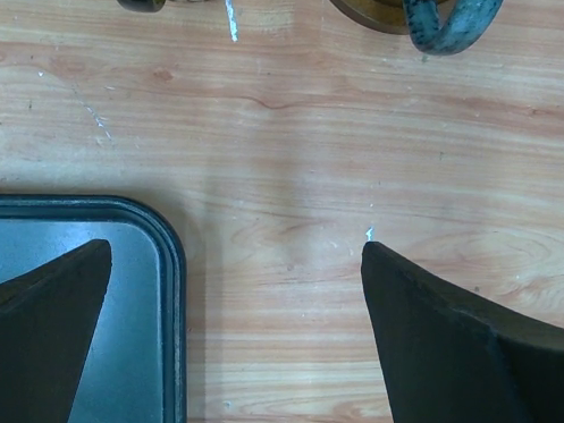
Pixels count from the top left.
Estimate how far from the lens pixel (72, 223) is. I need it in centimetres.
22.9
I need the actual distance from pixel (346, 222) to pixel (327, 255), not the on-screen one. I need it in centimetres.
2.1
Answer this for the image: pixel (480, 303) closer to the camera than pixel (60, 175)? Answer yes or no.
Yes
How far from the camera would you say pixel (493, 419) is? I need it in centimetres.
7.4
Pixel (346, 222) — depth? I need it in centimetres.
25.0
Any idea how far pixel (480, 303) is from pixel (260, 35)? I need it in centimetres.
18.4
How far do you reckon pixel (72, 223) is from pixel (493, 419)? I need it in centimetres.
21.5
